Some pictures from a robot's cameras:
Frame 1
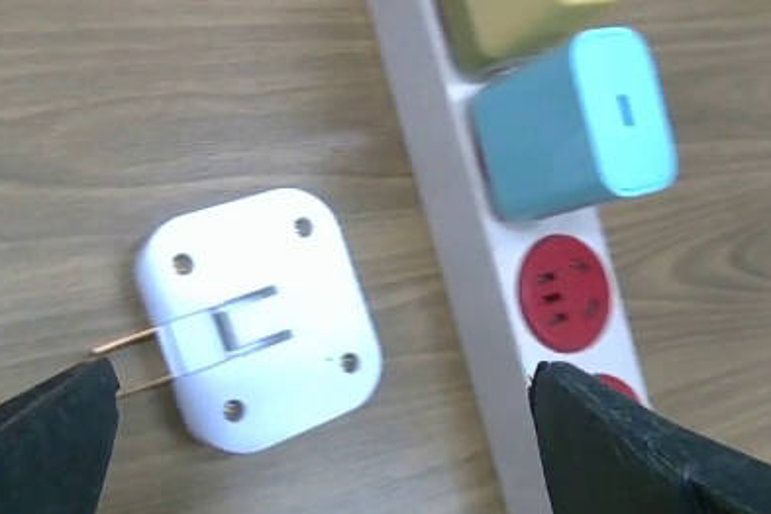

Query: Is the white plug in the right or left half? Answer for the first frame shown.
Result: left
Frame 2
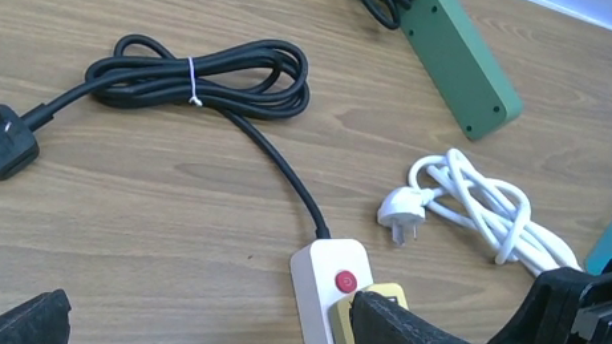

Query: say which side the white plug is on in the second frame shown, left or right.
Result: right
